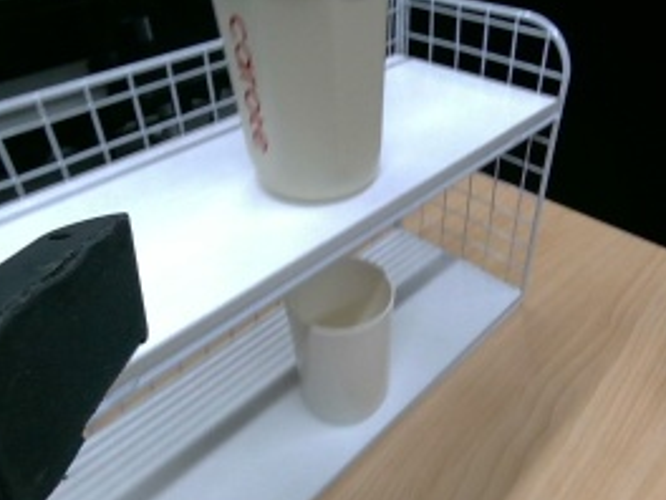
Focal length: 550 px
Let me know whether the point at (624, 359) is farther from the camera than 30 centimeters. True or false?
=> true
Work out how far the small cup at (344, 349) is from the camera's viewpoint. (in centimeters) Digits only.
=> 33.6
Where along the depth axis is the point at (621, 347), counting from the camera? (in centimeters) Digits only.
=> 45.4
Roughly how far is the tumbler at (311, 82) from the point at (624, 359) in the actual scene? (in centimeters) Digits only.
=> 36.6
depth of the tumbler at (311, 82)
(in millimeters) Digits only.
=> 241
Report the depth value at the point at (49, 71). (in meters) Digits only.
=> 2.302
